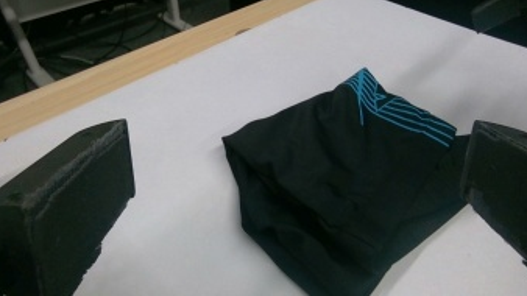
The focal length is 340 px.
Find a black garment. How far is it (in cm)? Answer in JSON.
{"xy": [345, 164], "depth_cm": 29.9}
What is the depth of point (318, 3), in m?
0.594
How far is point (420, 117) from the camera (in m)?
0.331
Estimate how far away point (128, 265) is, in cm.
24.3
